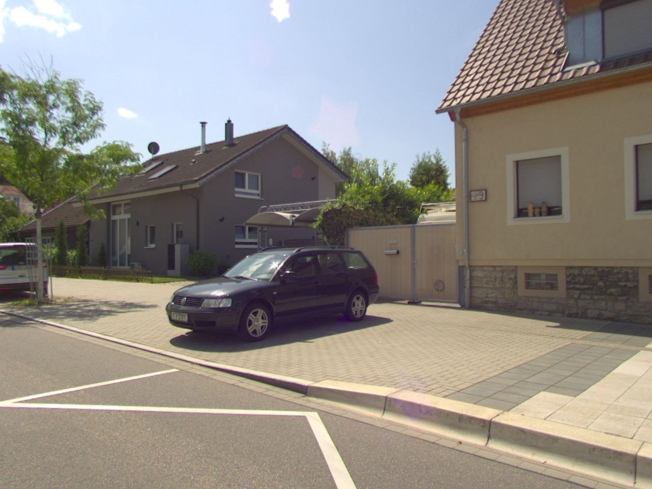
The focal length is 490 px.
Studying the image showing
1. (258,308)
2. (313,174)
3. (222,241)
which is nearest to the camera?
(258,308)

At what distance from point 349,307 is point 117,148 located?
33.2 ft

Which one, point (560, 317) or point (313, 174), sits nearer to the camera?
point (560, 317)

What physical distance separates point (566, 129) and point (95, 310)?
41.3 ft

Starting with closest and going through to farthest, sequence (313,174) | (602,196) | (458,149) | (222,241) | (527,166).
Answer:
(602,196) → (527,166) → (458,149) → (222,241) → (313,174)

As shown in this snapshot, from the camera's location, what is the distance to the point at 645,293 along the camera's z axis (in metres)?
9.77

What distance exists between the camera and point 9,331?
33.0ft

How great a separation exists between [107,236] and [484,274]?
2578cm

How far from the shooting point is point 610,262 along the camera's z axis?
10.1 m

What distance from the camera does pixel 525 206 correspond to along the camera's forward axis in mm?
11431

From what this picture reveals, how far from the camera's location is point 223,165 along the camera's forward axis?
26.2 m

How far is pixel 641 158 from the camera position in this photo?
392 inches

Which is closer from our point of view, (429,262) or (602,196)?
(602,196)

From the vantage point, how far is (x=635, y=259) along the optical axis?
32.2ft

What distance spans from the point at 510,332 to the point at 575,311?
1820mm

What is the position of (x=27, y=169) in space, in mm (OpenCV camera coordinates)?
(-8017, -1951, 13062)

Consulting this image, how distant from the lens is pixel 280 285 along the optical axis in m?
8.48

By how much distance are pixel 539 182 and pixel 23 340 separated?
1111 cm

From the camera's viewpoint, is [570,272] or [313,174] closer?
[570,272]

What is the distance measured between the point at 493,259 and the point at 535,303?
1308 millimetres

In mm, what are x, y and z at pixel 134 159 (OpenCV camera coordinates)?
(-5722, -2447, 14586)

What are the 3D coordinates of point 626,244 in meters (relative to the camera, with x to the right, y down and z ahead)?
(5.94, 0.00, 9.91)

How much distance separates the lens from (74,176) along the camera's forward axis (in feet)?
42.1
